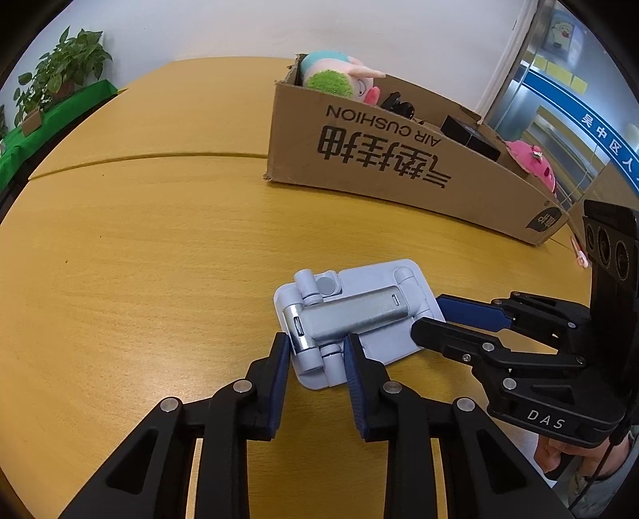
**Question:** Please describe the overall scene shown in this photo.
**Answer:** Black gripper jaws reach over a table on which a pale folding device with hinged arms lies flat. Behind it stands an open container holding plush toys and other small items, while a second gripper-like device held by a hand appears at the right. Potted plants and a glass partition are visible in the background.

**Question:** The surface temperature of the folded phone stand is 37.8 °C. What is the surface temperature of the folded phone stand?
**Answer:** 37.8 °C

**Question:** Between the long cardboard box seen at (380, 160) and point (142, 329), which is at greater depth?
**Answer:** The long cardboard box seen at (380, 160)

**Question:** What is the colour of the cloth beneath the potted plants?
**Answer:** Green

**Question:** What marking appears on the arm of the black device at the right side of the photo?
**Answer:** The letters "DAS" are printed on it in white.

